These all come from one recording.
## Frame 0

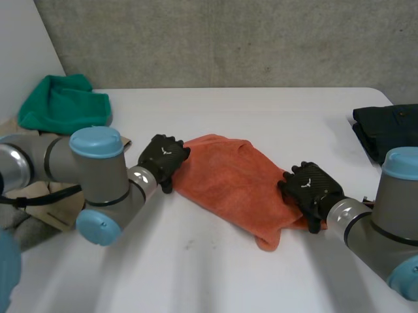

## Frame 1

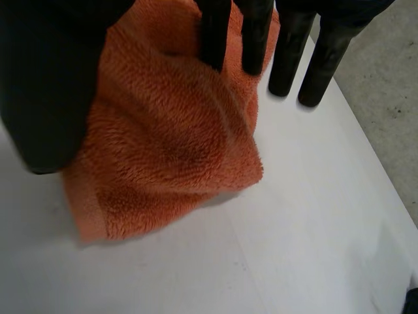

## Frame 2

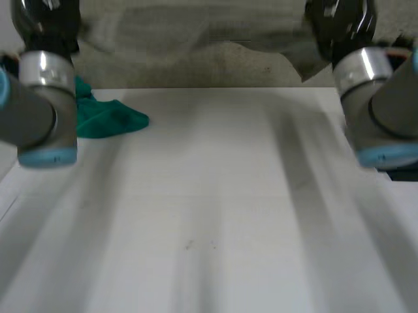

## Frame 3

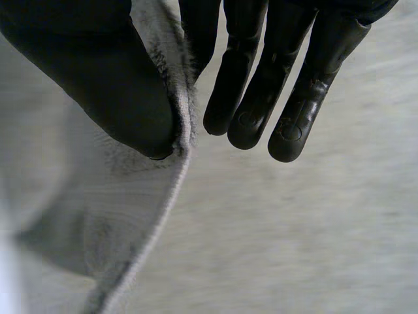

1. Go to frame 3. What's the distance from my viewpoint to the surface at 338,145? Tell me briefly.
It's roughly 62.3 centimetres from the lens.
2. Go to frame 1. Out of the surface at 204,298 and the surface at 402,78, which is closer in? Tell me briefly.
It's the surface at 204,298.
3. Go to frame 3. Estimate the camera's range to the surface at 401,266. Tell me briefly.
It's 61.7 centimetres away.
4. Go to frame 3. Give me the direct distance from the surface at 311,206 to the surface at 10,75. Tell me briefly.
approx 73.0 centimetres
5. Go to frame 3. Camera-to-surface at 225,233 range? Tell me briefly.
That's 57.1 centimetres.
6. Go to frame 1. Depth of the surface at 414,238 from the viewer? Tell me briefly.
48.7 centimetres, roughly.
